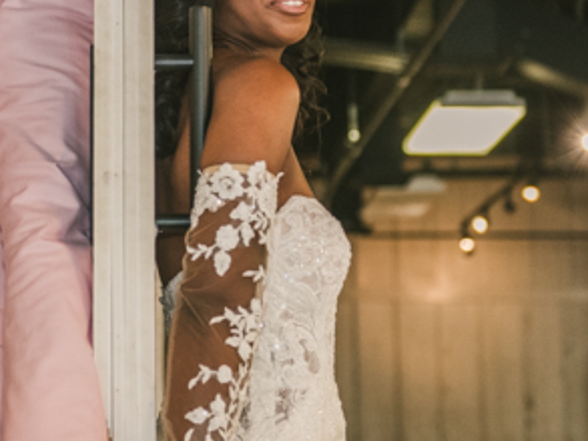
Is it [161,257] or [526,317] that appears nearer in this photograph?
[161,257]

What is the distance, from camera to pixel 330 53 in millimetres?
9286

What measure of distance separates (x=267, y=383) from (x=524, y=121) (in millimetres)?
10352

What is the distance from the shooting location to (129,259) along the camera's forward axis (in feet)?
5.97

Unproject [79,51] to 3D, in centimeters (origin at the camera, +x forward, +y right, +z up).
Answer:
(207, -29, 23)

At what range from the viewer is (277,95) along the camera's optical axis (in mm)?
2125

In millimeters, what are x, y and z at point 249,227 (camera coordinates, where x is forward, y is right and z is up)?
(1990, -57, -9)

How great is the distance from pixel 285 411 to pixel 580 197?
12692mm

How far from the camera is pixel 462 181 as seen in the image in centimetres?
1434

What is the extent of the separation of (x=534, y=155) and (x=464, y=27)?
405cm

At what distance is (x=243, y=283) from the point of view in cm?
199

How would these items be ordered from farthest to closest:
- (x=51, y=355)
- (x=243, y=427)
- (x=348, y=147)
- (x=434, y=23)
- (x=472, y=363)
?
(x=472, y=363) → (x=348, y=147) → (x=434, y=23) → (x=243, y=427) → (x=51, y=355)

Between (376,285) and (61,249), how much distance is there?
12.4 metres

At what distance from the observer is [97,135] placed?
6.00ft

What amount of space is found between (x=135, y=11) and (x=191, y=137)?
0.23 metres

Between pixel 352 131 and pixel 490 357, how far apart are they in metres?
4.22

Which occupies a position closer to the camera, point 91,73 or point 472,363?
point 91,73

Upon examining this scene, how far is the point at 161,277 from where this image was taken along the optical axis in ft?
7.49

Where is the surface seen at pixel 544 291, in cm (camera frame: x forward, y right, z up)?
(1437, 223, -63)

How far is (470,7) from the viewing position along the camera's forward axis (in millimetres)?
9508

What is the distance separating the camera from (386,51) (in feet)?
30.4

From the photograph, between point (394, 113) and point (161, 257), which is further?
point (394, 113)

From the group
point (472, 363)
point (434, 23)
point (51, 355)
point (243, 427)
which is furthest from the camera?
point (472, 363)
